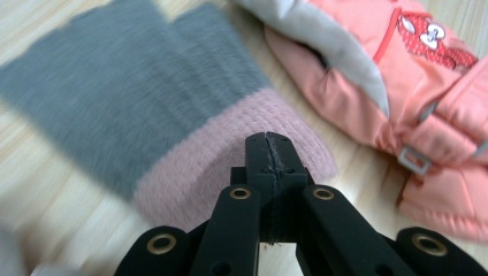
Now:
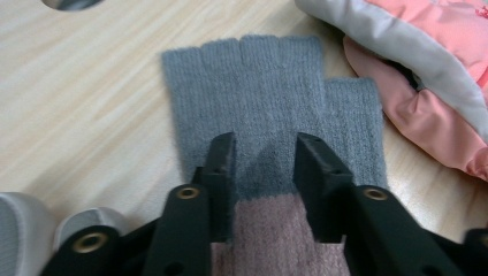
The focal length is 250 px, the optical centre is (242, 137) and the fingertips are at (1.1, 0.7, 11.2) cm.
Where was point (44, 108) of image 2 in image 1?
out of view
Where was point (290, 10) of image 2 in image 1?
[211, 0]
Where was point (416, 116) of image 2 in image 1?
[327, 96]
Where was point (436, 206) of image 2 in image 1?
[355, 182]
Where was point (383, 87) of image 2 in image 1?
[298, 69]
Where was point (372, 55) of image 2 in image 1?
[286, 38]
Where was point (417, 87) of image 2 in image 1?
[326, 67]
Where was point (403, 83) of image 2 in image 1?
[315, 64]
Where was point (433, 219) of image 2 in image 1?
[351, 194]
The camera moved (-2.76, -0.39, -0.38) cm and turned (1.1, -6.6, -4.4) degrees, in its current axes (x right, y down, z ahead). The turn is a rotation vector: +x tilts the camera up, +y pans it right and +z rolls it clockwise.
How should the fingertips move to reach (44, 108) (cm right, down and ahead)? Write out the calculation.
Same point in image 1: out of view, so can't triangulate
Depth ≈ 13.7 cm
Right of the camera = (x - centre x) * depth / focal length = (44 - 242) * 13.7 / 250 = -10.9 cm
Down from the camera = (y - centre y) * depth / focal length = (108 - 137) * 13.7 / 250 = -1.6 cm
From the fingertips = (right, down, depth) - fingertips = (-10.9, -1.6, 13.7) - (1.1, 0.7, 11.2) = (-12.0, -2.3, 2.5) cm
Between the fingers? no
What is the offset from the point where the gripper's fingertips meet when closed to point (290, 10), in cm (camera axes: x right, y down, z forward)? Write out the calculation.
Same point in image 1: (211, 0)
Lens distortion: small
Without the rotation = (211, 0) rotated by (-1.1, 6.6, 4.4) degrees = (250, 6)
Shift in x = 250 - 290 = -40 px
Pixels from centre = 250 - 242 = 8 px
Depth = (focal length * move right - pixels from centre * move ahead) / shift = (250 * (-2.76) - 8 * (-0.38)) / (-40) = (-690 - (-3.04)) / (-40) = -686.96 / (-40) = 17.2 cm
Right of the camera = (x - centre x) * depth / focal length = (290 - 242) * 17.2 / 250 = 3.3 cm
Down from the camera = (y - centre y) * depth / focal length = (10 - 137) * 17.2 / 250 = -8.7 cm
From the fingertips = (right, down, depth) - fingertips = (3.3, -8.7, 17.2) - (1.1, 0.7, 11.2) = (2.2, -9.4, 6.0) cm
Between the fingers? no
